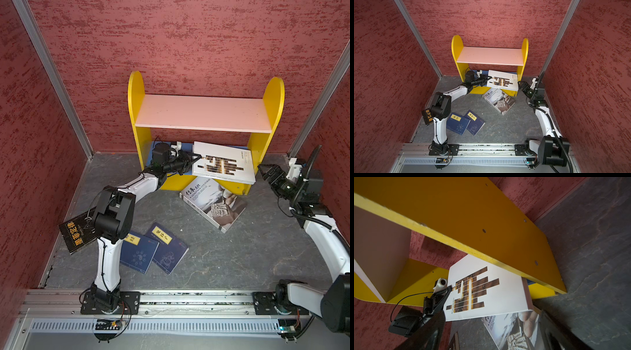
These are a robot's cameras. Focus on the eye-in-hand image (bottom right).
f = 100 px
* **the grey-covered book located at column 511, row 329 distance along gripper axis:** 12.0 cm
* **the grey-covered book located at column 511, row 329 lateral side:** right
